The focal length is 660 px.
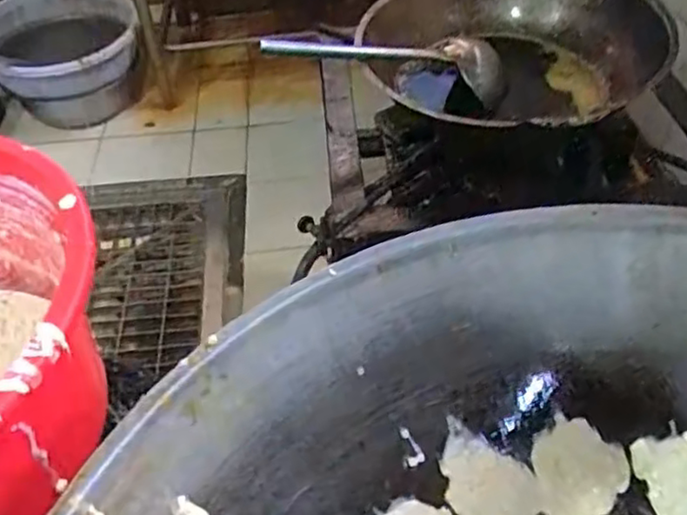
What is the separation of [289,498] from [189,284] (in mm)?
1254

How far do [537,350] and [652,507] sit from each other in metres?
0.16

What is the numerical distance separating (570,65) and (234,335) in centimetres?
86.4

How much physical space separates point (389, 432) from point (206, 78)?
2101 millimetres

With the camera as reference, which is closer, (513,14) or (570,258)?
(570,258)

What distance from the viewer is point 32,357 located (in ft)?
1.43

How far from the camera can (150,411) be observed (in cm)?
45.8

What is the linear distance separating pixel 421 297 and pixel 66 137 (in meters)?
2.05

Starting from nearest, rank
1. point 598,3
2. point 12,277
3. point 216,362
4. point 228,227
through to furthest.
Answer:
point 216,362, point 12,277, point 598,3, point 228,227

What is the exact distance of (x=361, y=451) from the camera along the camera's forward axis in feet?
1.85

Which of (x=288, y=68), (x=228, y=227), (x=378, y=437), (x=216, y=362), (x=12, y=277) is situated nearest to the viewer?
(x=216, y=362)

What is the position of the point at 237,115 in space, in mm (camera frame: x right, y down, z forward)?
(-347, -467, 2183)

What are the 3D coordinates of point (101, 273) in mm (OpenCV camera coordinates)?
(-665, 44, 1824)

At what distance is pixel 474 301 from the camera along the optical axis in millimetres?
587

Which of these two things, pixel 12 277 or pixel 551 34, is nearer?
pixel 12 277

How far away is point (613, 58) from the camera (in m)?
1.08

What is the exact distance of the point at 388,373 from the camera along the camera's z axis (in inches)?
22.57

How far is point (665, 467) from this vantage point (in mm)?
581

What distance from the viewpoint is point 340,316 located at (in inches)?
21.55

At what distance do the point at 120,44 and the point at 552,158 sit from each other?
4.665ft

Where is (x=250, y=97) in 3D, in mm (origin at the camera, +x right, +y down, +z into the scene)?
(-307, -529, 2202)

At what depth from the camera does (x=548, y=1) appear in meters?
1.14

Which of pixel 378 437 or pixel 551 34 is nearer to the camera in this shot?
pixel 378 437
